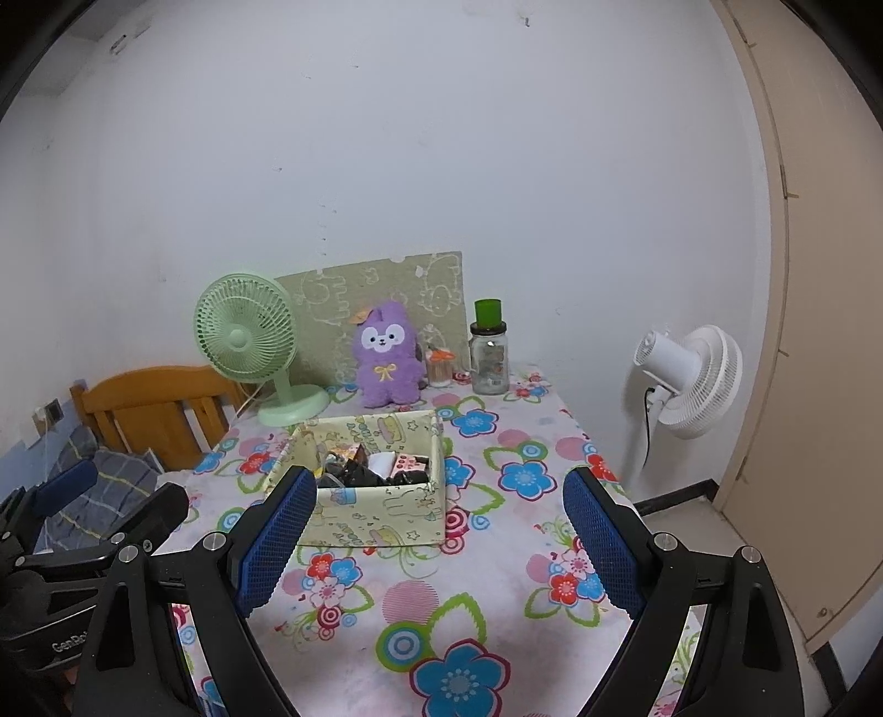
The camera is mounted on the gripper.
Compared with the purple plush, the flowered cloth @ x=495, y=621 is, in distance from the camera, closer.
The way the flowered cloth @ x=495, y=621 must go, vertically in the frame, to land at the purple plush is up.
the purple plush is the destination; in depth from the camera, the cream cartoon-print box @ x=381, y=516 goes farther
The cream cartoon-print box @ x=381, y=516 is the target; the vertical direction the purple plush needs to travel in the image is down.
